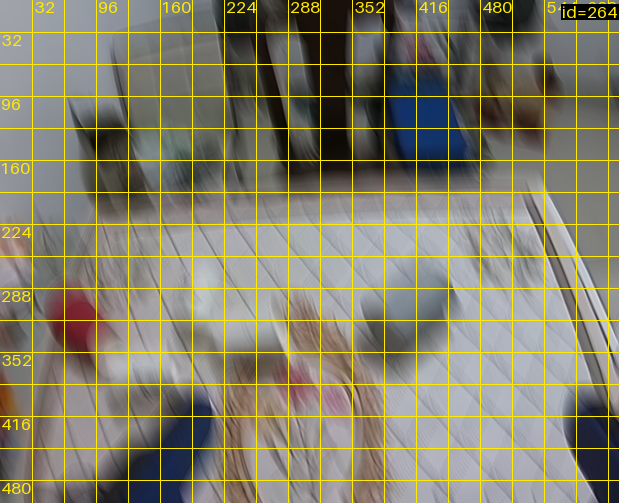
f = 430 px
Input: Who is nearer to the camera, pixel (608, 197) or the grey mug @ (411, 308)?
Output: the grey mug @ (411, 308)
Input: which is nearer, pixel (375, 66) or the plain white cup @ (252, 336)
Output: the plain white cup @ (252, 336)
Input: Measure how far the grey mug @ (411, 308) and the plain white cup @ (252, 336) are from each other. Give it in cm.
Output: 19.7 centimeters
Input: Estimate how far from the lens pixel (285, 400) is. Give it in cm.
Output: 51.5 centimeters
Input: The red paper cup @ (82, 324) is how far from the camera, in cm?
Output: 54.6 centimeters
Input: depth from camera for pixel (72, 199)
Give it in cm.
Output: 107.9 centimeters
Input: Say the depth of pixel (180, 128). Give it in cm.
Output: 141.1 centimeters
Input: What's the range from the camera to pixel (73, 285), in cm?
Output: 68.3 centimeters
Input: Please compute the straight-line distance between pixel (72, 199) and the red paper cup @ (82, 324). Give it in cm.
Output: 68.6 centimeters
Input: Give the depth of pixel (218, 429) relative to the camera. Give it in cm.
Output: 49.7 centimeters
